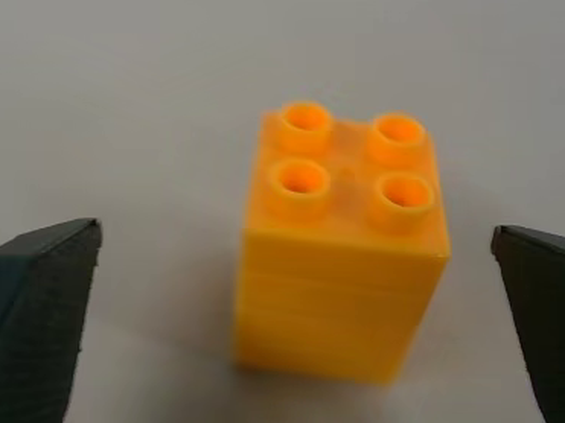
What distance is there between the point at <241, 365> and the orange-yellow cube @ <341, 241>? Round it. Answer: 4 cm
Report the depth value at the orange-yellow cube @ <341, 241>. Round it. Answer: 10 cm
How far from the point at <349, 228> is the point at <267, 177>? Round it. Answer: 2 cm
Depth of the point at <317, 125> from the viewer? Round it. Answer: 12 cm
